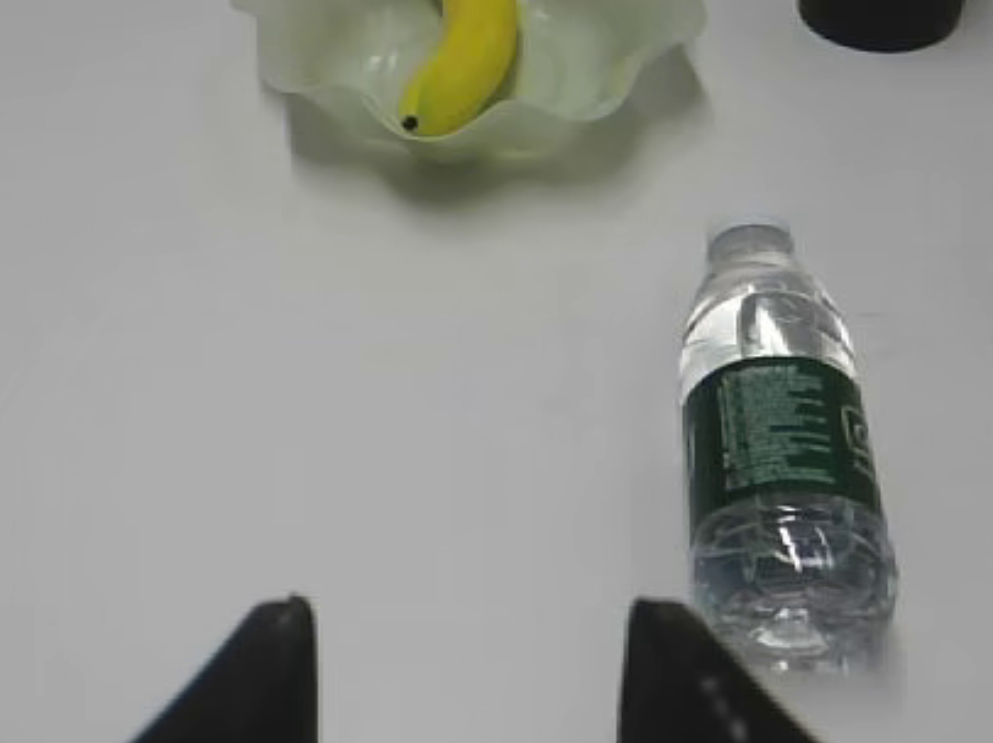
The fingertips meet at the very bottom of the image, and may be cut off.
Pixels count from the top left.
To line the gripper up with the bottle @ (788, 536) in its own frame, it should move 4 in to the right and 4 in down.
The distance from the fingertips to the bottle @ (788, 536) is 10 in.
